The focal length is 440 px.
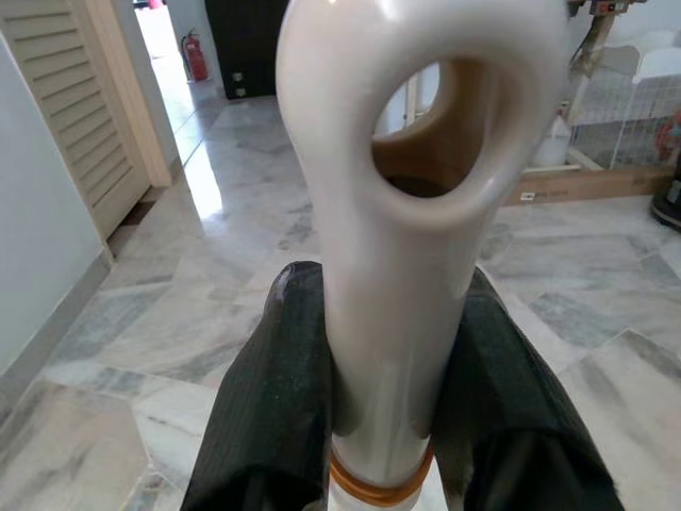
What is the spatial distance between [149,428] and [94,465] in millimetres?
119

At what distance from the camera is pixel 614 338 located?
1.062m

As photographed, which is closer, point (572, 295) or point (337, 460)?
point (337, 460)

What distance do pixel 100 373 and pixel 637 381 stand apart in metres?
1.284

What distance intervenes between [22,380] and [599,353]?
4.629 feet

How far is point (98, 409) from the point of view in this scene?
1.017m

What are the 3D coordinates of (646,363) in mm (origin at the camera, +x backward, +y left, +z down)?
(-992, -694, 246)

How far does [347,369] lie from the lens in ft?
0.224

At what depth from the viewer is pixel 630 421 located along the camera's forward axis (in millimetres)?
886

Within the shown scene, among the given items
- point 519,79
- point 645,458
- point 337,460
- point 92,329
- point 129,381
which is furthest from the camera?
point 92,329

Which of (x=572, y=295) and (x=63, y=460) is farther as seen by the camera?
(x=572, y=295)

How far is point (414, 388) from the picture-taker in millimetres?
70

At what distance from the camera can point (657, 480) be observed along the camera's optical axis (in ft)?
2.618

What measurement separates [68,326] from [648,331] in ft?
5.167

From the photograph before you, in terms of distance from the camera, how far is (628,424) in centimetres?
88.0

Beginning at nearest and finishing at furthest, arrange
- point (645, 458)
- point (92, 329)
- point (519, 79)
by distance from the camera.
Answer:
point (519, 79) < point (645, 458) < point (92, 329)

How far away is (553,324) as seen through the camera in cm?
111.7

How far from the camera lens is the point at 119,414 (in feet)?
3.280

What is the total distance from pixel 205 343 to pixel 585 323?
998mm

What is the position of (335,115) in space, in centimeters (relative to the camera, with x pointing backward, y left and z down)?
(-6.6, 0.1, -2.1)

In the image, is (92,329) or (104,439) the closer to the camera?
(104,439)

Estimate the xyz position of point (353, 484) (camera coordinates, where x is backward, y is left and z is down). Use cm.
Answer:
(-8.5, -0.2, 4.5)

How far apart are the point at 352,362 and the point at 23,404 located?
1.302 meters
